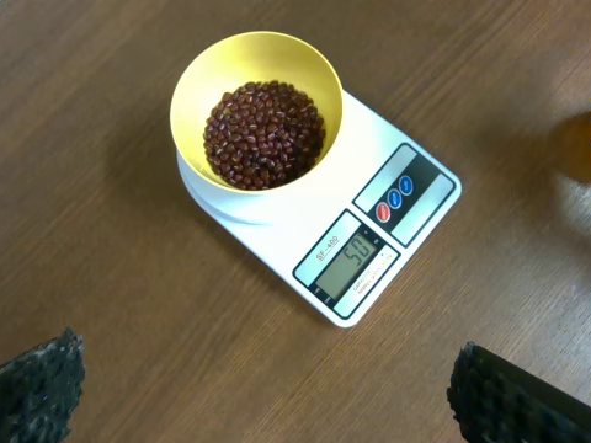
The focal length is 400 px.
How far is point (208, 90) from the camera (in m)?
0.306
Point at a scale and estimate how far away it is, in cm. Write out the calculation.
Location: (337, 234)
Edge pixels: (255, 254), (373, 112)
Apparent size = √((373 − 255)² + (254 − 112)²) = 185 px
True size ≈ 15.1 cm
Distance = focal length × true size / apparent size = 400 × 15.1 / 185 = 32.6 cm
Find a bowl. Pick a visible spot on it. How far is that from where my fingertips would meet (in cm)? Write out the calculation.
Where the fingertips would meet: at (270, 364), depth ≈ 9.5 cm
Bowl: at (261, 55), depth ≈ 29.9 cm
Forward = object depth − fingertip depth = 29.9 − 9.5 = 20.4 cm
Right of the fingertips ≈ -0.8 cm
Down from the fingertips ≈ -15.9 cm
Straight-line distance = √(forward² + right² + down²) = √(20.4² + (-0.8)² + (-15.9)²) = 25.9 cm
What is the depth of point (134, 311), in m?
0.332
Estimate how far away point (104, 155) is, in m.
0.367
